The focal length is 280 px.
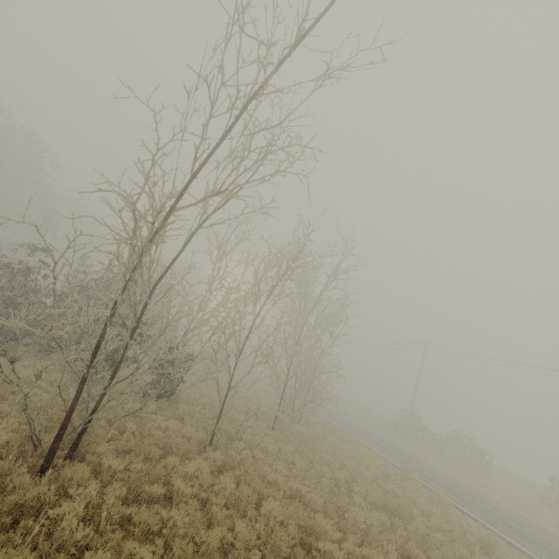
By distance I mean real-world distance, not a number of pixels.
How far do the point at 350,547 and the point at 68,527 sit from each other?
6470 mm

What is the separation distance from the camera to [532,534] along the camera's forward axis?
13547 mm

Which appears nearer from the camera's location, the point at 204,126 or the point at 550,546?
the point at 204,126

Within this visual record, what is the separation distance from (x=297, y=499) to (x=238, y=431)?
557 cm

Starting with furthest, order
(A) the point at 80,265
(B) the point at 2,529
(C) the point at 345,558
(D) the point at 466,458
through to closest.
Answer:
(D) the point at 466,458, (A) the point at 80,265, (C) the point at 345,558, (B) the point at 2,529

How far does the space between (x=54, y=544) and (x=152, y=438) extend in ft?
15.7

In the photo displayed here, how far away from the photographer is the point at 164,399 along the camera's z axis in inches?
503

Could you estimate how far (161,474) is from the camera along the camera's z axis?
23.6ft

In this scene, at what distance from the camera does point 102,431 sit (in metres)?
8.17

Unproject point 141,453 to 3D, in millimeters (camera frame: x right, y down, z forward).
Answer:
(-3891, 4897, 7855)

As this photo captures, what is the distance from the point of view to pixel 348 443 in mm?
18781

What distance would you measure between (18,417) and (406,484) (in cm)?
1713

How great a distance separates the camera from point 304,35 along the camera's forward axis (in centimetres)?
550

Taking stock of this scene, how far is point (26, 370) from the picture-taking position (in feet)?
35.0

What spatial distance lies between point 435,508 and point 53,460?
1362 centimetres

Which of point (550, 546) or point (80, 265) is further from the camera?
point (80, 265)

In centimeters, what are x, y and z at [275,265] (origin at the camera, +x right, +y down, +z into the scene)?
(-24, -88, 1706)

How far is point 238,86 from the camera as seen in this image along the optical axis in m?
6.25

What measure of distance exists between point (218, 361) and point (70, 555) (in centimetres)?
939

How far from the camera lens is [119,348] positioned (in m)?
12.1

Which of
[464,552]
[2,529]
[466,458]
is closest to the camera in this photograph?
[2,529]

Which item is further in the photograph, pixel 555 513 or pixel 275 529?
pixel 555 513

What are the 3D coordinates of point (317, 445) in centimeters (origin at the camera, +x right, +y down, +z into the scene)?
(209, 915, 1537)
